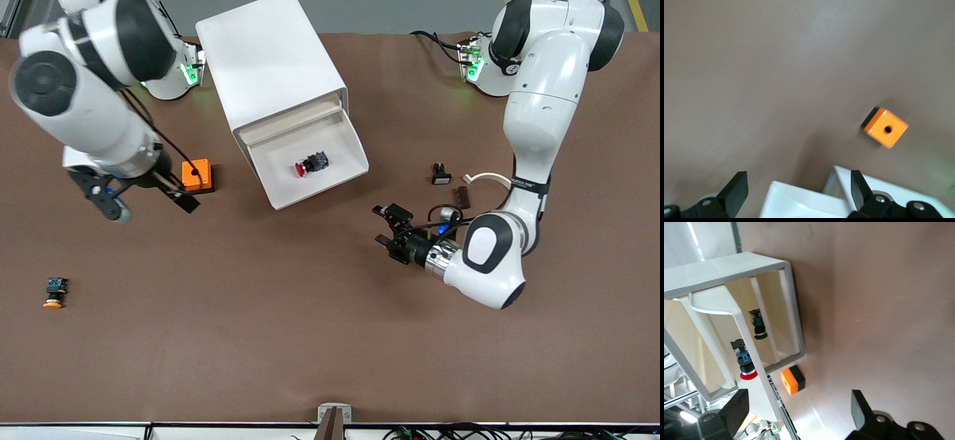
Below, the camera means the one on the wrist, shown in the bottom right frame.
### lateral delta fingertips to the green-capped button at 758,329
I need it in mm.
128mm to the left

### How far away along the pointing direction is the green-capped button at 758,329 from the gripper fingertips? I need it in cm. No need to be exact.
31cm

